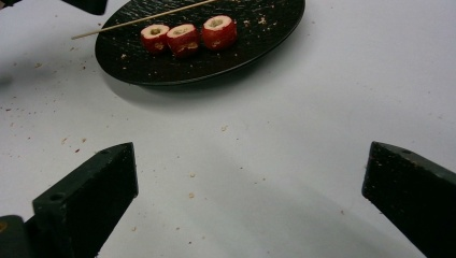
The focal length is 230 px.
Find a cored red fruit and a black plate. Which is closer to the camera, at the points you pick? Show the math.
Cored red fruit: pixel (218, 34), depth ≈ 19.4 cm
Black plate: pixel (268, 18), depth ≈ 21.7 cm
Compare the depths: 19.4 < 21.7
Closer to the camera: cored red fruit
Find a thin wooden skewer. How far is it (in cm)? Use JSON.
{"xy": [134, 20], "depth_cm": 25.9}
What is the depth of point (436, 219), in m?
0.065
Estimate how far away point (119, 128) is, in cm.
18.7
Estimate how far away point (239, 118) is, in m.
0.171
